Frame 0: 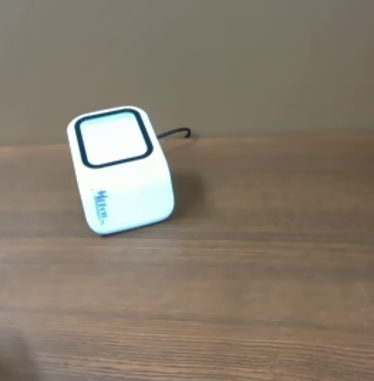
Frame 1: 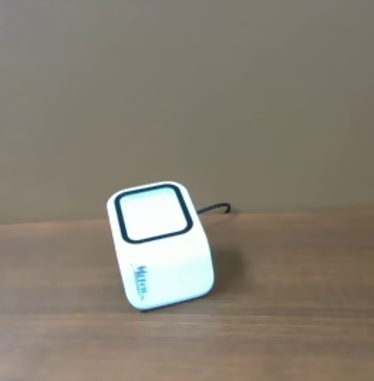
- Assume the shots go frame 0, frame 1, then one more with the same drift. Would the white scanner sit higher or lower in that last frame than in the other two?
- lower
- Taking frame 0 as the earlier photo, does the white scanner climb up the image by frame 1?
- no
